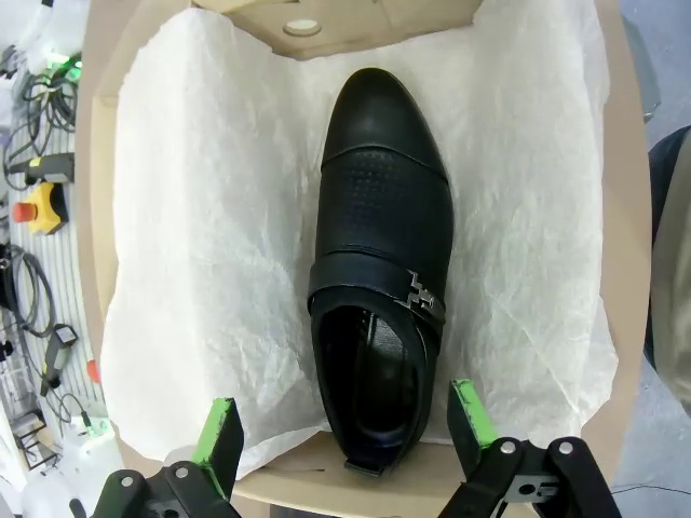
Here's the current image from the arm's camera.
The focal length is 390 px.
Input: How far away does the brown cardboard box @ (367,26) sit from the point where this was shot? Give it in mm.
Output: about 252 millimeters
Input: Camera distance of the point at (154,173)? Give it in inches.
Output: about 9.4 inches
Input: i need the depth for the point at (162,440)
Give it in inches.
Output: about 10.0 inches
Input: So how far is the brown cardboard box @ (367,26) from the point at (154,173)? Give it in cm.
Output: about 18.4 centimeters
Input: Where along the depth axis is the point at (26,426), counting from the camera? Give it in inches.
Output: about 75.2 inches
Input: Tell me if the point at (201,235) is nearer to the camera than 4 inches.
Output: no
